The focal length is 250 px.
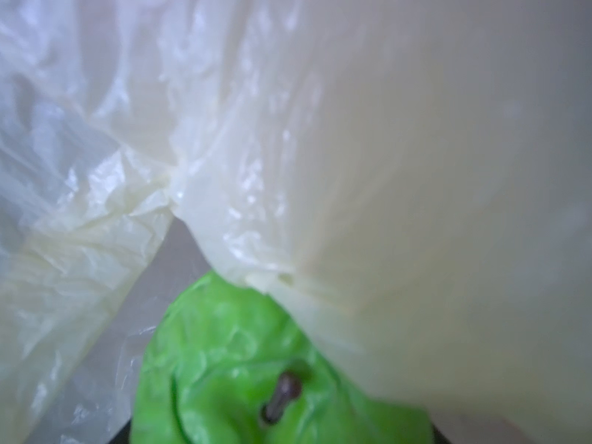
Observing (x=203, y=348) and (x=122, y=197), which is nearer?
(x=203, y=348)

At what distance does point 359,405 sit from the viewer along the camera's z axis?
0.065 meters

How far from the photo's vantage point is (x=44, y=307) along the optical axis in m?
0.067

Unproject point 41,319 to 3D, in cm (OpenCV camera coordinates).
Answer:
(-7.4, 2.6, 6.6)

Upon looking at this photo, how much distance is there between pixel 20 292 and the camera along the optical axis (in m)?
0.067

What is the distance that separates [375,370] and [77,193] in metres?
0.109

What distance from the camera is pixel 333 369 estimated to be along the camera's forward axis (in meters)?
0.059

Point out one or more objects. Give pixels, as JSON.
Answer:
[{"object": "green apple", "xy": [229, 365]}]

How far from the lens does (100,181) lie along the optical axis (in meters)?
0.072

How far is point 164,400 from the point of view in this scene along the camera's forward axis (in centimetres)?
5.8

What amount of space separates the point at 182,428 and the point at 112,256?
4.9 cm

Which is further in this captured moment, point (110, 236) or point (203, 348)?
point (110, 236)

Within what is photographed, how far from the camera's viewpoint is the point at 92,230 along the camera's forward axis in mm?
73

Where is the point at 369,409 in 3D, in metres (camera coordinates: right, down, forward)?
(0.019, 0.046, 0.068)

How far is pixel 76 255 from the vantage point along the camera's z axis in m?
0.071
